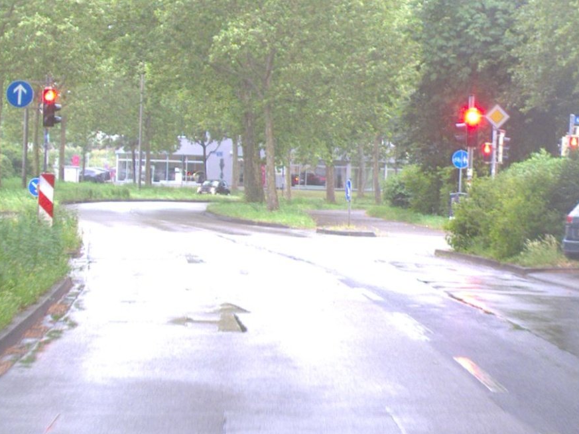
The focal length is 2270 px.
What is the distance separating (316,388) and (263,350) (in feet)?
11.5

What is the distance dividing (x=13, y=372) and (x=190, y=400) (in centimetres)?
234

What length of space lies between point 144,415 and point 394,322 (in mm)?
8511

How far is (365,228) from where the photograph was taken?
63.0 meters

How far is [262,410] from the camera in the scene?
14042 millimetres

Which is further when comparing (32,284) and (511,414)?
(32,284)

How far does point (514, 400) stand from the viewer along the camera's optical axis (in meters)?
14.7

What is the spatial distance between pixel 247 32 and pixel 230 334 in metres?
60.3

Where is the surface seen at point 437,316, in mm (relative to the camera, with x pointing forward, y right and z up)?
(22989, 1500, -998)

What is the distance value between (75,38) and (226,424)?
6780cm

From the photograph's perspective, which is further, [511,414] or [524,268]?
[524,268]

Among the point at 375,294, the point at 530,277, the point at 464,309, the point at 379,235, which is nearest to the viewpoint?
the point at 464,309

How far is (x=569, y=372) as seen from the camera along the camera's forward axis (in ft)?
55.5

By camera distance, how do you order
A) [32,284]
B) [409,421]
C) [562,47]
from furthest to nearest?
[562,47]
[32,284]
[409,421]

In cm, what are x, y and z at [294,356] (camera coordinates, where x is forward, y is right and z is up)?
(1776, 4, -108)

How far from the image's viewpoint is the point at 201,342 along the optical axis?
62.8ft

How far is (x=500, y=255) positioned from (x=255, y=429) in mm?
30418

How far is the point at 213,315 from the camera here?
2269 centimetres

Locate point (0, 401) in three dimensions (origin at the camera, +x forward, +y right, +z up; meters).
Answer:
(14.04, -1.77, -1.13)

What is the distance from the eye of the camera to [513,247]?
40.2 m

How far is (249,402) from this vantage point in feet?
47.5

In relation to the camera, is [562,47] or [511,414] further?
[562,47]

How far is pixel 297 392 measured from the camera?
1499 centimetres
